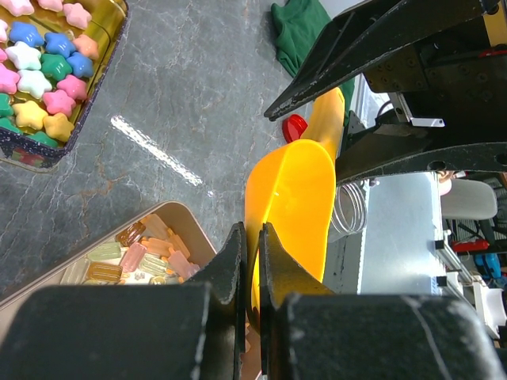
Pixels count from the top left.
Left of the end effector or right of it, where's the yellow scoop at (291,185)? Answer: right
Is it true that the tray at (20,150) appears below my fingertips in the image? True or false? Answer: false
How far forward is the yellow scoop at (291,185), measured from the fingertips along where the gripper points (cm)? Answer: about 5.1 cm
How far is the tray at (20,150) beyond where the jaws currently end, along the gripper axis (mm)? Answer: about 81 mm
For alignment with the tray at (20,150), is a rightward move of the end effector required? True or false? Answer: false
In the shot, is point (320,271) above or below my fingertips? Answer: below
